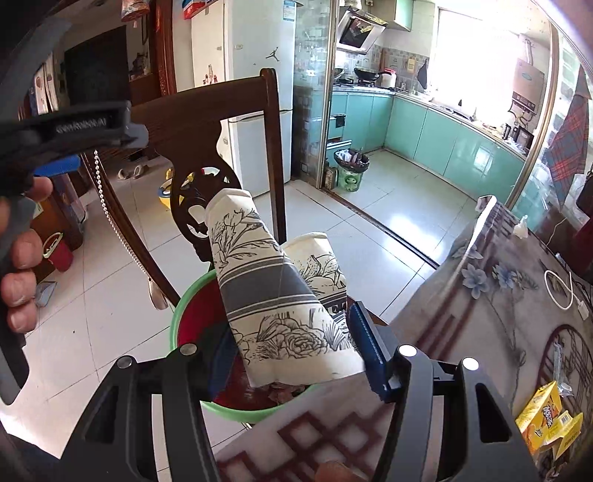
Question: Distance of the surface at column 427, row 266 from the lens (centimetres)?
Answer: 125.7cm

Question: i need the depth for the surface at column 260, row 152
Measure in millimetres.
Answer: 1420mm

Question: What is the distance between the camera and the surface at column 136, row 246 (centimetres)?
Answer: 33.9cm

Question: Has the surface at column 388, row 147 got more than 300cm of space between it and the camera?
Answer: no

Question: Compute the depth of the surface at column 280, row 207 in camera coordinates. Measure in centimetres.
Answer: 56.8cm

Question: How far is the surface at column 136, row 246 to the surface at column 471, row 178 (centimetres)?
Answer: 270.0cm

